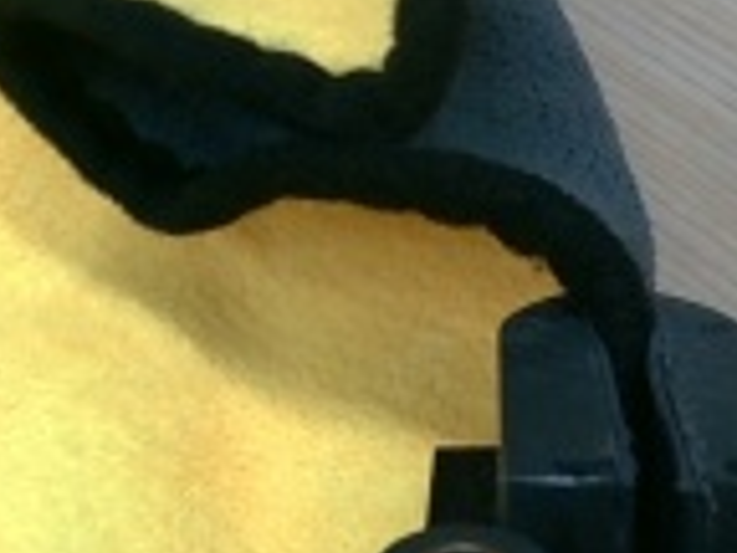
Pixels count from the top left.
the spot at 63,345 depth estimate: 146 mm
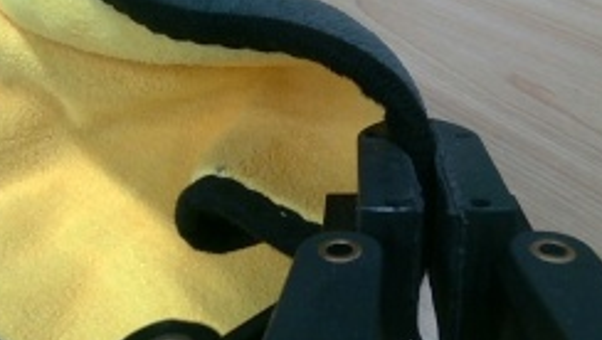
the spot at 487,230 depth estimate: 76 mm
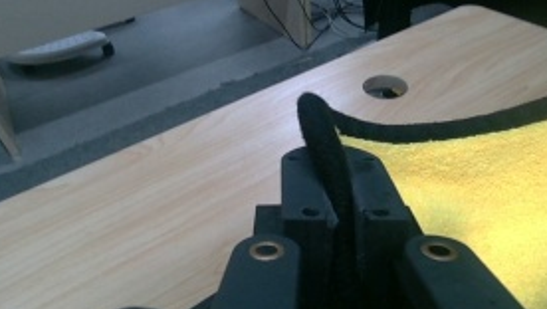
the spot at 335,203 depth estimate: 88 mm
